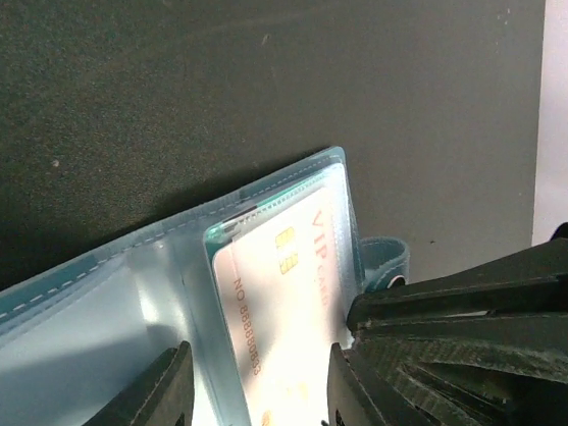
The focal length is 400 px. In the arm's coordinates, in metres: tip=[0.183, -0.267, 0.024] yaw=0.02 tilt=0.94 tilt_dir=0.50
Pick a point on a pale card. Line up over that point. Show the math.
Pale card: pixel (275, 273)
Going straight down, the gripper lands at: (245, 364)
Gap right in the picture ≈ 0.011 m
Gap up in the picture ≈ 0.022 m
Picture right, in the arm's axes = (cos(yaw), sin(yaw)) = (cos(0.02), sin(0.02)) = (1.000, 0.020)
Picture up, in the arm's axes = (-sin(yaw), cos(yaw)) = (-0.020, 1.000)
Move = gap right × picture right + gap up × picture up = 0.011 × (1.000, 0.020) + 0.022 × (-0.020, 1.000) = (0.011, 0.022) m
New position = tip + move = (0.183, -0.267) + (0.011, 0.022) = (0.194, -0.245) m
Length of the move = √(0.011² + 0.022²) = 0.025 m
Lined up already (within 0.02 m)? 0.025 ≥ 0.02, so no
